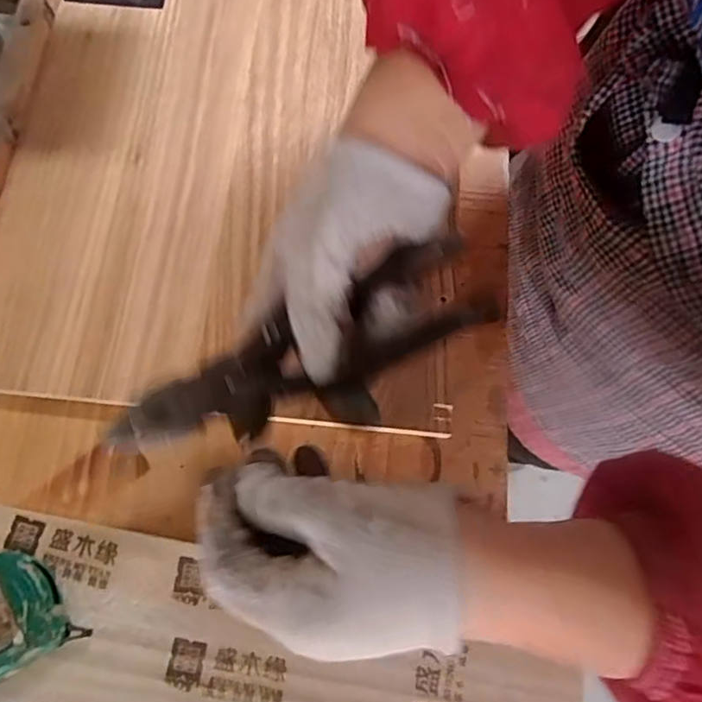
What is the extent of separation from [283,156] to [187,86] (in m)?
0.088

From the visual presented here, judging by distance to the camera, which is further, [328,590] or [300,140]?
[300,140]

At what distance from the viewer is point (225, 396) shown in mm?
277

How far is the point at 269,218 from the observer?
15.52 inches

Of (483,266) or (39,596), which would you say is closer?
(39,596)

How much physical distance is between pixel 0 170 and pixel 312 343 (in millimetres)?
270

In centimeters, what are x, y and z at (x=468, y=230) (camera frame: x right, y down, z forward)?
(8.1, -8.3, 41.1)

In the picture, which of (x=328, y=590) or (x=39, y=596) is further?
(x=39, y=596)

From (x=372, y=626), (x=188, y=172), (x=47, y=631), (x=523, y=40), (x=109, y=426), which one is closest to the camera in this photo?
(x=372, y=626)

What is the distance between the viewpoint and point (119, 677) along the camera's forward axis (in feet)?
0.976

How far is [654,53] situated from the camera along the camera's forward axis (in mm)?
314

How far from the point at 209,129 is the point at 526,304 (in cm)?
32.1

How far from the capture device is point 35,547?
0.312 m

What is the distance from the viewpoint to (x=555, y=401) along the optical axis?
22.39 inches

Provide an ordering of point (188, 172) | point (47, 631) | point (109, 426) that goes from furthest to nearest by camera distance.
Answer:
point (188, 172), point (109, 426), point (47, 631)

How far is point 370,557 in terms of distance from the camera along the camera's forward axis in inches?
8.34

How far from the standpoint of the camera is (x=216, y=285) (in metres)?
0.374

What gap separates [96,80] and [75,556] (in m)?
0.321

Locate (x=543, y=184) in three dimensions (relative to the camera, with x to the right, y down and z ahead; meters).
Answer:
(0.134, -0.116, 0.416)

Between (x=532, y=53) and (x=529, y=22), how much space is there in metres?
0.012

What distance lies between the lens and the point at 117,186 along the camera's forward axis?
0.389 meters

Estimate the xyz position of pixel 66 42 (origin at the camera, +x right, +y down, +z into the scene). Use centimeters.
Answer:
(-20.8, -22.5, 42.2)

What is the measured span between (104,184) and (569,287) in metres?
0.323
